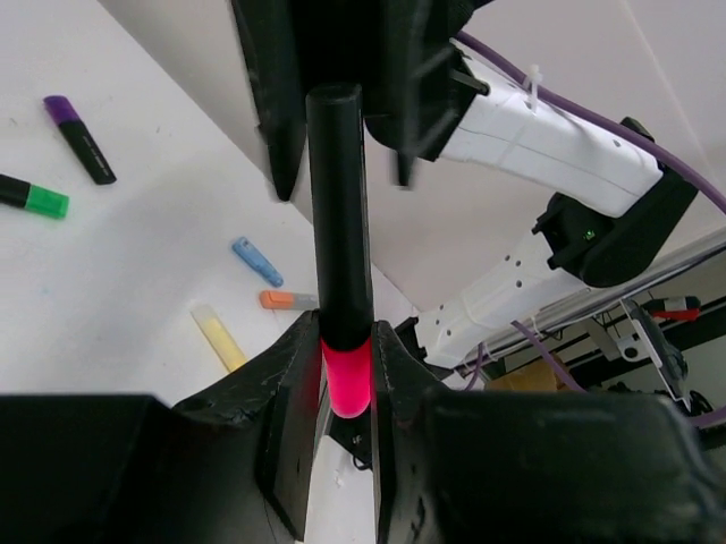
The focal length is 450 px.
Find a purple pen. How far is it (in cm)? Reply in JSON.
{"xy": [72, 127], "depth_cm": 46.9}
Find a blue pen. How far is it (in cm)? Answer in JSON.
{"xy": [243, 246], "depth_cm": 59.0}
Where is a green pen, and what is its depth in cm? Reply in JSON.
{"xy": [24, 195], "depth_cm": 39.2}
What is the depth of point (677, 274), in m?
0.703
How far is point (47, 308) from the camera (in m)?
0.372
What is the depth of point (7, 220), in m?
0.384
